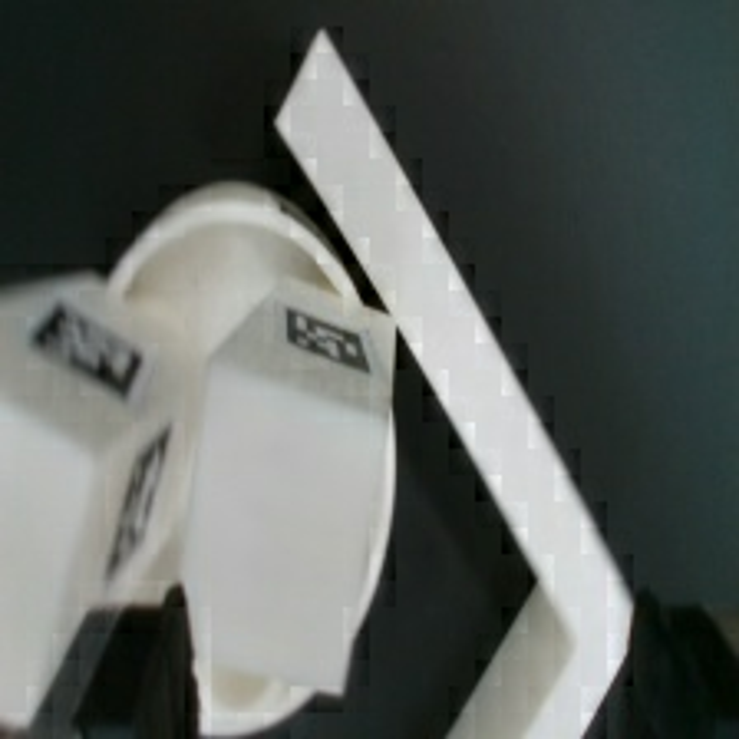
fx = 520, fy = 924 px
Q1. Would you say the surface at column 272, row 470 or the surface at column 654, row 384 is farther from the camera?
A1. I think the surface at column 654, row 384.

Q2. Would you say the surface at column 628, row 430 or the surface at column 331, row 400 is farther from the camera?
A2. I think the surface at column 628, row 430.

Q3. Would you say the surface at column 130, row 437 or the surface at column 140, row 90 is farther from the camera?
A3. I think the surface at column 140, row 90.

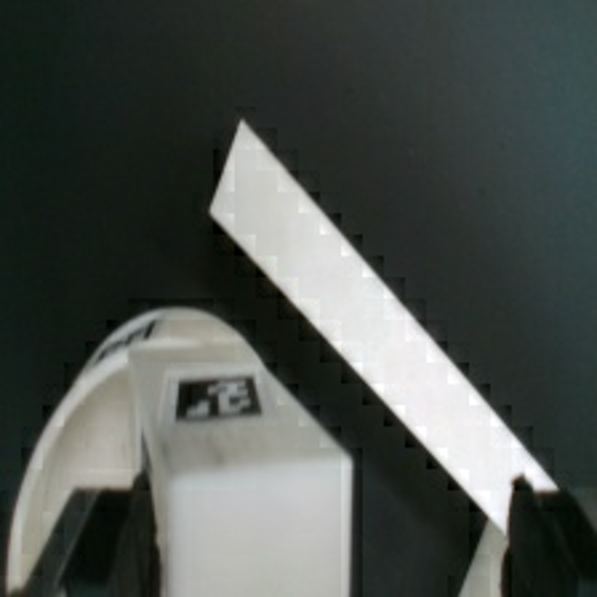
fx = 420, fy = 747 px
Q4. Would you say the surface at column 315, row 54 or the surface at column 286, row 491 is farther from the camera?
A4. I think the surface at column 315, row 54.

Q5. Would you say the surface at column 166, row 121 or the surface at column 582, row 323 is farther from the camera?
A5. I think the surface at column 582, row 323.

Q6. Would you say the surface at column 41, row 339 or the surface at column 435, row 265 is farther from the camera?
A6. I think the surface at column 435, row 265.

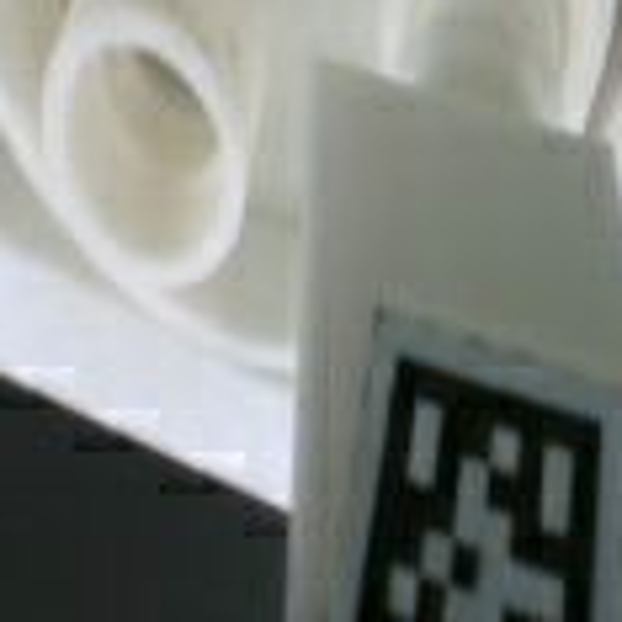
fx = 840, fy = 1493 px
Q7. Would you say the surface at column 29, row 119 or the surface at column 124, row 465 is farther from the camera?
A7. I think the surface at column 124, row 465.

Q8. Would you say the surface at column 566, row 7 or the surface at column 82, row 98 is farther from the camera?
A8. I think the surface at column 82, row 98.

Q9. Would you say the surface at column 279, row 380 or the surface at column 225, row 135 is farther from the camera?
A9. I think the surface at column 279, row 380.

